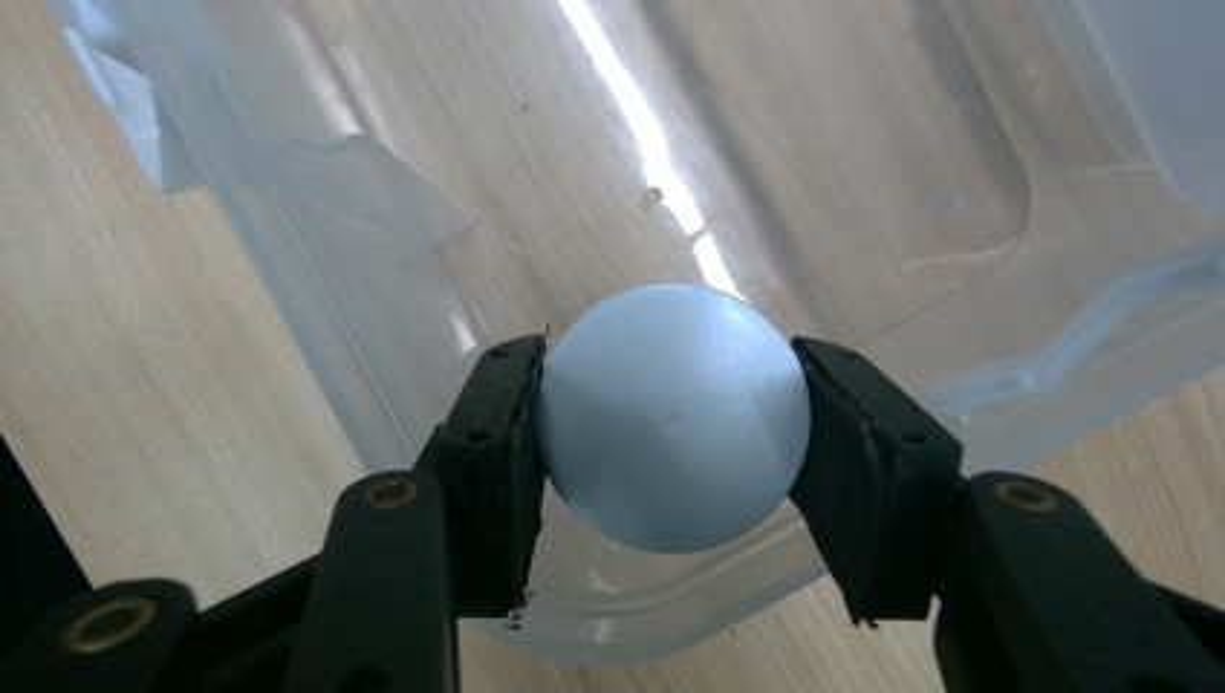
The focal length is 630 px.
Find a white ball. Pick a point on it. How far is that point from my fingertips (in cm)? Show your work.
Where the fingertips would meet: at (661, 382), depth ≈ 11.2 cm
White ball: at (674, 391), depth ≈ 8.5 cm
Forward = object depth − fingertip depth = 8.5 − 11.2 = -2.7 cm
Right of the fingertips ≈ 0.0 cm
Down from the fingertips ≈ 0.0 cm
Total distance = √(forward² + right² + down²) = √((-2.7)² + 0.0² + 0.0²) = 2.7 cm
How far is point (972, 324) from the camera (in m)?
0.199
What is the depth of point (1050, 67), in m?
0.196
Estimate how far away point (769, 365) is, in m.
0.087
